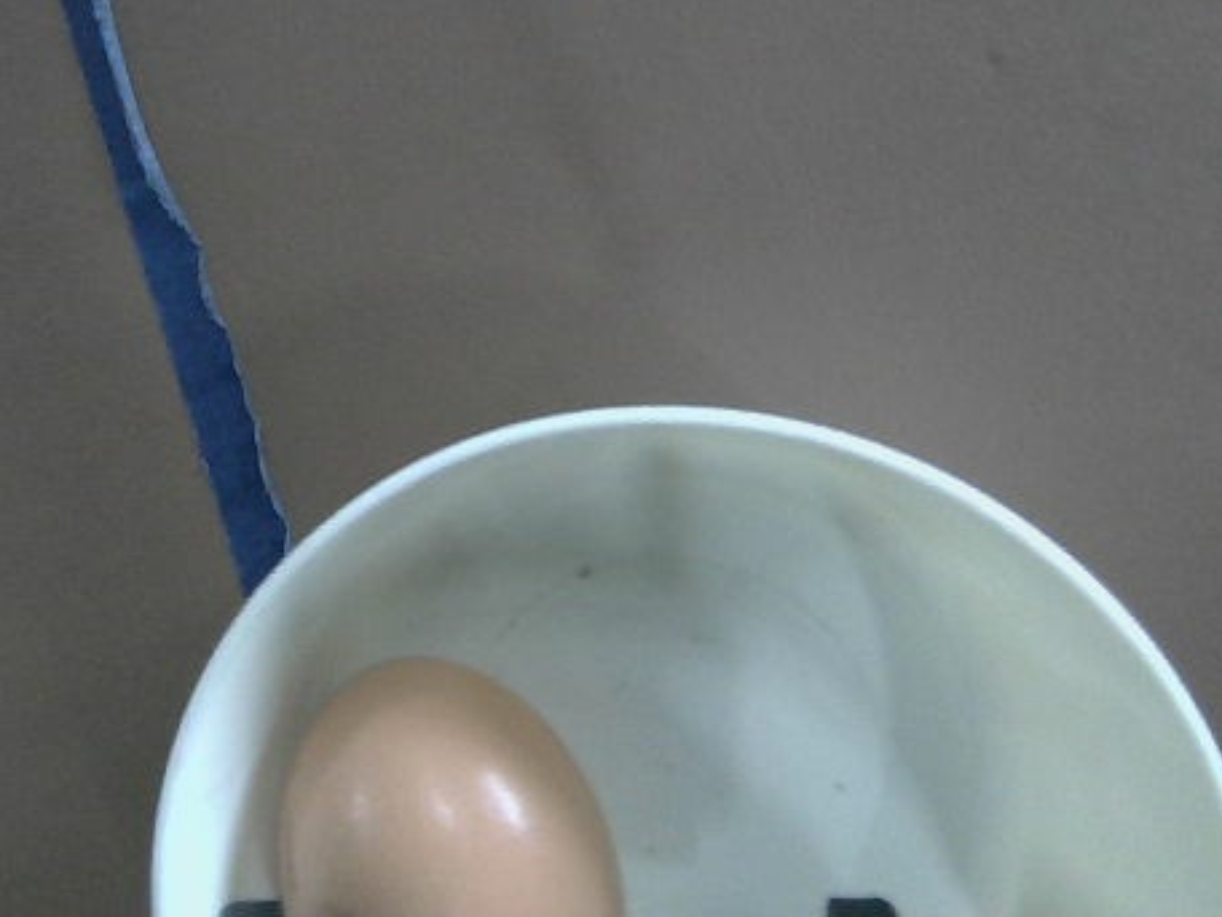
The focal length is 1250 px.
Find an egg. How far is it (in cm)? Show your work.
Location: (446, 800)
Edges: (285, 788), (590, 788)
Span in pixels = 590 - 285 = 305 px
Physical span ≈ 4.0 cm
Depth = focal length * physical span / span in pixels = 1250 * 4.0 / 305 = 16.4 cm
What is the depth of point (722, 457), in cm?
16.6
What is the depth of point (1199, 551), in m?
0.173
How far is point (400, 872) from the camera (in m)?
0.149
